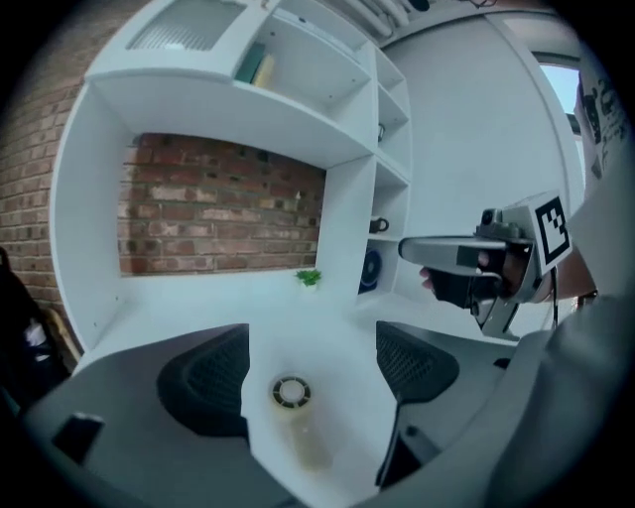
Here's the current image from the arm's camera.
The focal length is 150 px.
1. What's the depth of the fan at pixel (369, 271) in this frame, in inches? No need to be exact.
23 inches
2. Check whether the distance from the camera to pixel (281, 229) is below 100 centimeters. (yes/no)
yes
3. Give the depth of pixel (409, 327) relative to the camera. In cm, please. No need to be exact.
7 centimeters
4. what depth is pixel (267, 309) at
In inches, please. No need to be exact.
17 inches
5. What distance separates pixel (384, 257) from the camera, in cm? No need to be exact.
66 centimeters
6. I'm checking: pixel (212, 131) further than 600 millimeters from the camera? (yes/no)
no
